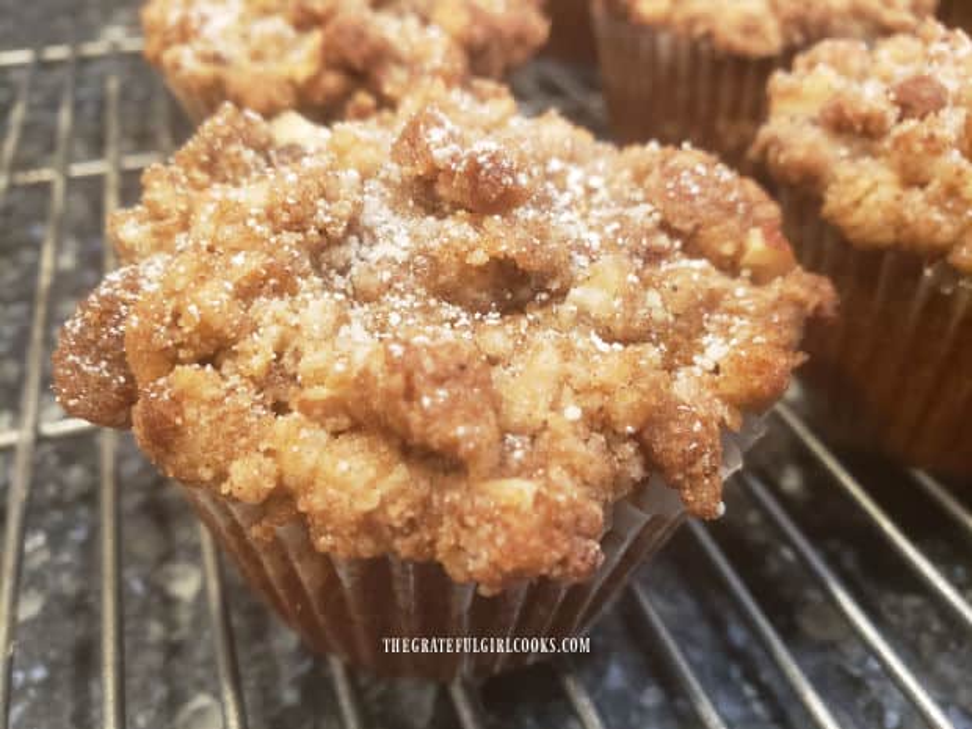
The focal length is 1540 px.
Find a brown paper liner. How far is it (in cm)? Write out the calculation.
Position in the image: (428, 593)
Endpoints: (264, 598), (739, 466)
Apparent size = √((739 - 264)² + (598 - 466)²) = 493 px
Real size ≈ 5.6 cm
Distance from the camera = focal length · real size / apparent size = 1540 · 5.6 / 493 = 17.5 cm
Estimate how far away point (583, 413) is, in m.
0.160
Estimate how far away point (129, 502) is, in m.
0.210
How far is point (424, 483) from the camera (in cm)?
15.4
